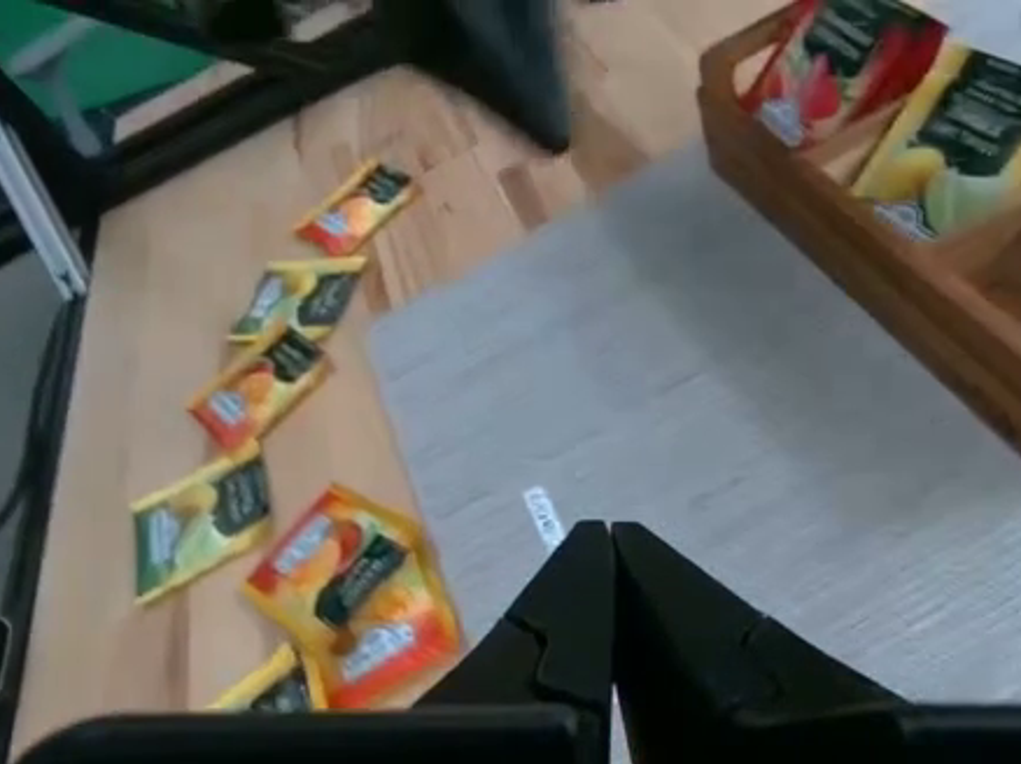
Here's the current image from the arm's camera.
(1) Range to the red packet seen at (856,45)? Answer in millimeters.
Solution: Close to 328 mm.
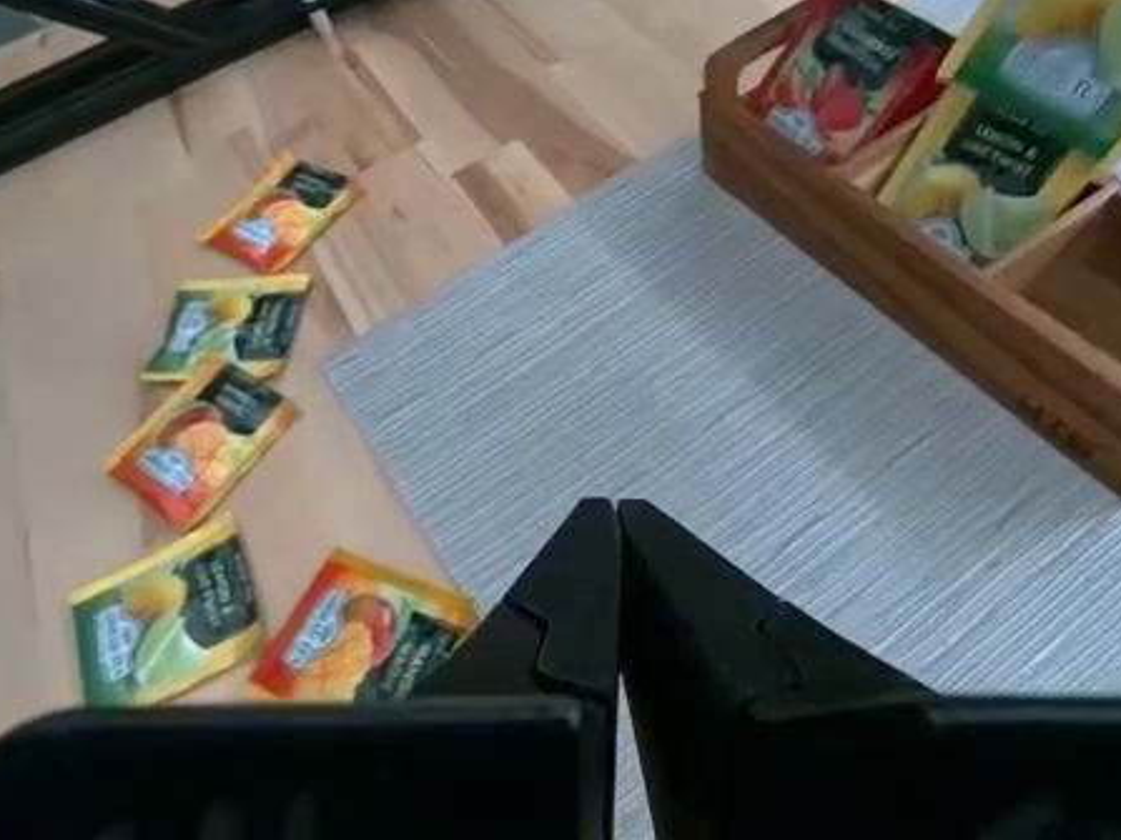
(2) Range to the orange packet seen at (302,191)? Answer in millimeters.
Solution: Close to 474 mm.
